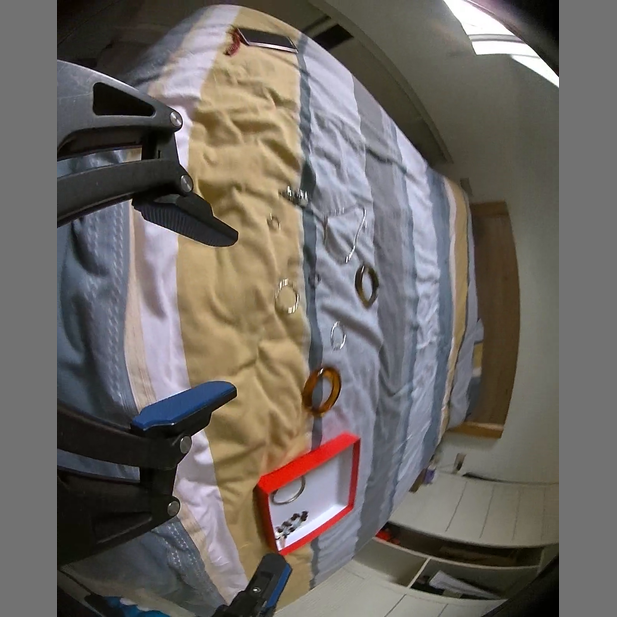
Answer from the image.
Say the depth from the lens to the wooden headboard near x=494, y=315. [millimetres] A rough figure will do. About 1301 millimetres
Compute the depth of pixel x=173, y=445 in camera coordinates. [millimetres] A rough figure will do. About 63 millimetres
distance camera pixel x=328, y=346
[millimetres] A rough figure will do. About 356 millimetres
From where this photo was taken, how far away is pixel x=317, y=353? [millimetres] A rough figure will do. About 341 millimetres
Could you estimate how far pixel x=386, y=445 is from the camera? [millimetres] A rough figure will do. About 538 millimetres
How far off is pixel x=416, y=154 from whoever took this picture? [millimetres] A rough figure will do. About 737 millimetres
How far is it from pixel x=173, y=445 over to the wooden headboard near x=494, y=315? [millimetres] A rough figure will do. About 1950 millimetres
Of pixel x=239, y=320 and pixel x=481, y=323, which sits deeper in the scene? Pixel x=481, y=323
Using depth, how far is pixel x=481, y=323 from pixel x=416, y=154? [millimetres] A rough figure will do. About 1297 millimetres
